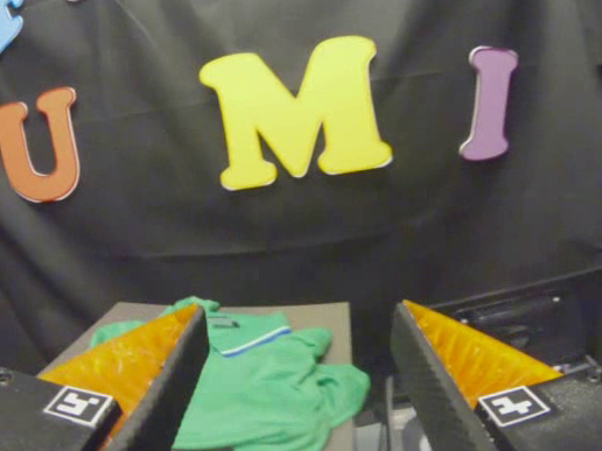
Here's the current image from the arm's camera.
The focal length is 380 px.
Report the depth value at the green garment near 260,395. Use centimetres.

About 32.9 cm.

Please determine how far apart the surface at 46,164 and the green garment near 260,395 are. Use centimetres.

About 82.4 cm.

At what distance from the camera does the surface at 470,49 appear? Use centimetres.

About 68.9 cm.

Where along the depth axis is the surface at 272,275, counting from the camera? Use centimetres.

About 89.3 cm.

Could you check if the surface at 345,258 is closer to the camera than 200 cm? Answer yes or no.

Yes.

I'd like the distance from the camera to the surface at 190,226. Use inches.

About 33.0 in.

